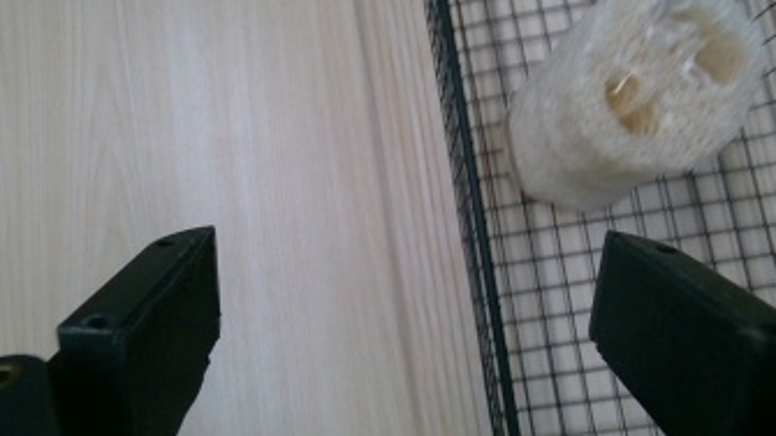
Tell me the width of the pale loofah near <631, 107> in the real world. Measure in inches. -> 2.3 inches
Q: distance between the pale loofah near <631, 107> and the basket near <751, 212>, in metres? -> 0.117 metres
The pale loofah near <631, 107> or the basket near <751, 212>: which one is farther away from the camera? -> the basket
